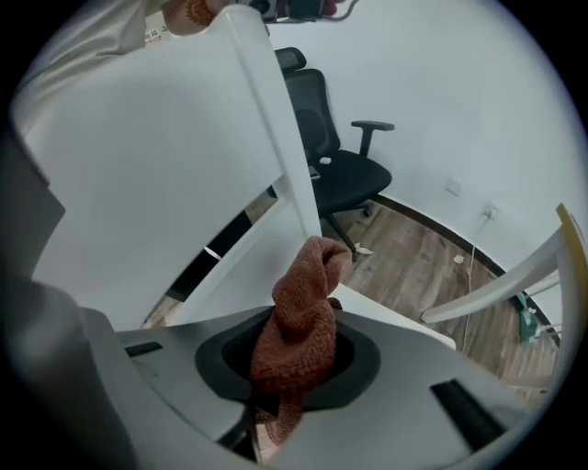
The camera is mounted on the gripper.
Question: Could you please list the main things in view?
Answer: Office chair, brown cloth, white chair, gripper, wall, floor

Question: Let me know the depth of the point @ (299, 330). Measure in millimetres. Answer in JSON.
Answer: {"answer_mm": 73}

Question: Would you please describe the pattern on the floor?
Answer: The floor has a brownish-grey wood-grain pattern laid out in planks.

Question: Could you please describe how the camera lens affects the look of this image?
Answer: The wide-angle lens bends straight lines and leaves dark, rounded corners around the picture.

